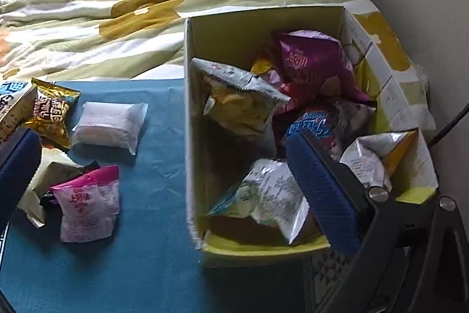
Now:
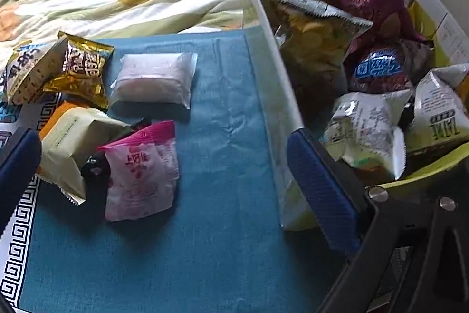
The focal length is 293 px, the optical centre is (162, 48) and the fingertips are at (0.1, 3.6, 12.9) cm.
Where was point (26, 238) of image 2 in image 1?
[1, 249]
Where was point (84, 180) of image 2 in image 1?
[44, 209]
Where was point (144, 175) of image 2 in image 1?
[85, 210]
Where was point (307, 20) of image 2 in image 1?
[229, 91]
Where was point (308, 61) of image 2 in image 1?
[232, 126]
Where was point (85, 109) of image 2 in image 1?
[48, 149]
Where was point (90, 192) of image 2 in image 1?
[48, 218]
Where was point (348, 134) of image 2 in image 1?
[255, 196]
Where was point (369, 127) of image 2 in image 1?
[272, 194]
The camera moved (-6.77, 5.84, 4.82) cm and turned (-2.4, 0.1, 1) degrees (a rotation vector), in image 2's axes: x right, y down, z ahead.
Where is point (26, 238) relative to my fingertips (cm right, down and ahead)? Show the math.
In image 1: (1, 249)
Lens distortion: too large to triangulate
Estimated depth ≈ 24.6 cm
Right of the camera ≈ -15.0 cm
Down from the camera ≈ 20.9 cm
From the fingertips = (right, down, depth) - fingertips = (-15.0, 20.9, 24.6) - (0.1, 3.6, 12.9) = (-15.1, 17.3, 11.7) cm
If I closed now, would that point be between the fingertips? no
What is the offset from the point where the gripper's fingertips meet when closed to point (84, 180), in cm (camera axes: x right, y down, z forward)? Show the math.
In image 1: (44, 209)
Lens distortion: too large to triangulate
Estimated depth ≈ 28.9 cm
Right of the camera ≈ -8.5 cm
Down from the camera ≈ 14.5 cm
From the fingertips = (right, down, depth) - fingertips = (-8.5, 14.5, 28.9) - (0.1, 3.6, 12.9) = (-8.6, 10.9, 16.0) cm
If I closed now, would that point be between the fingertips? no
